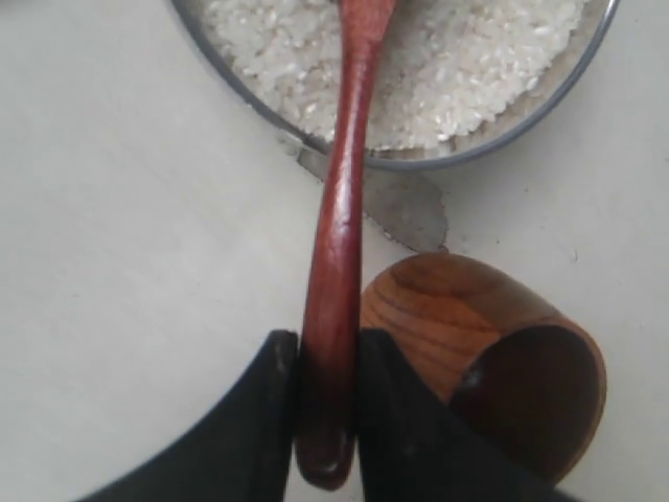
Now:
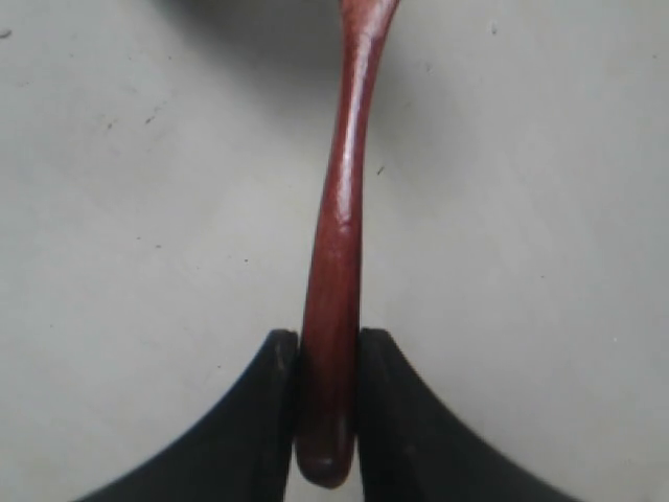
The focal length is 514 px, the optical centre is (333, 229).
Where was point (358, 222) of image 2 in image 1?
moved
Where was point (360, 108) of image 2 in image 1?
moved
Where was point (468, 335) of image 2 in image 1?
out of view
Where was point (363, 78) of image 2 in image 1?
moved
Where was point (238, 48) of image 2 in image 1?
hidden
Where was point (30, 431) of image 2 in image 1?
out of view
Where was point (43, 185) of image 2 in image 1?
out of view
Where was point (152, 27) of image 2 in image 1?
hidden
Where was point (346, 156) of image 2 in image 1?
moved
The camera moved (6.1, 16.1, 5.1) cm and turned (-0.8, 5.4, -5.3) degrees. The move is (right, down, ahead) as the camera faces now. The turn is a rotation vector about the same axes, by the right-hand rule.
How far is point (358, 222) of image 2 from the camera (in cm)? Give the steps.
Same point in image 1: it moved, so can't triangulate
Estimated depth: about 11.2 cm
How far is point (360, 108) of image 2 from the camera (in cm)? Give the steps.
Same point in image 1: it moved, so can't triangulate
Estimated depth: about 11.4 cm
